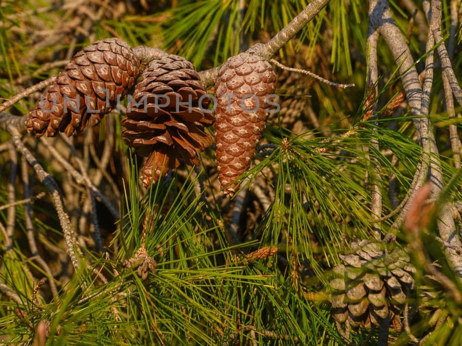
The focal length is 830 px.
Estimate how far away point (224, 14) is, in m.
0.69
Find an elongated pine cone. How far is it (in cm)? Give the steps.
Pixel: (240, 114)
Endpoints: (228, 194), (250, 54)
Size in pixels = sqrt((250 - 228)^2 + (194 - 54)^2) = 142 px
Real size: about 8.2 cm
Depth = focal length * real size / size in pixels = 830 * 8.2 / 142 = 47.9 cm
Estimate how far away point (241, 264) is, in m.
0.51
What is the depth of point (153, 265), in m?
0.48
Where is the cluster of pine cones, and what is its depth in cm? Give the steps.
Pixel: (162, 106)
Endpoints: (46, 89), (264, 121)
Size in pixels = sqrt((264 - 46)^2 + (121 - 89)^2) = 220 px
Real size: about 13.0 cm
Depth = focal length * real size / size in pixels = 830 * 13.0 / 220 = 49.0 cm
